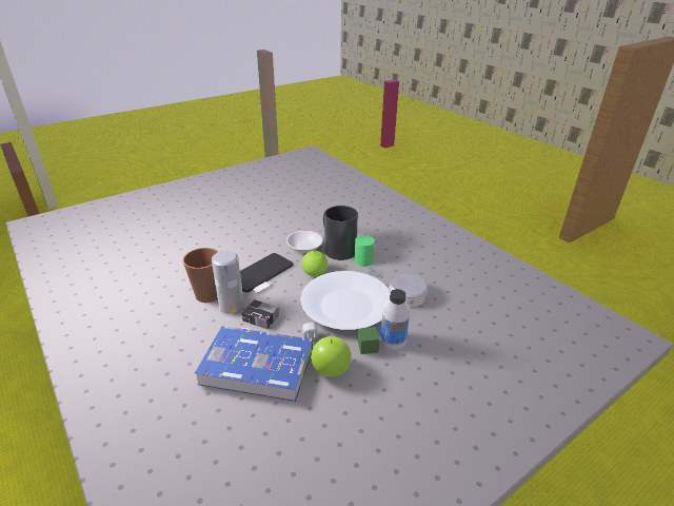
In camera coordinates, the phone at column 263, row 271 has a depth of 1.14 metres.
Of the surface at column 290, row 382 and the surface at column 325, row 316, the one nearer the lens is the surface at column 290, row 382.
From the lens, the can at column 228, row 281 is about 0.97 metres away.
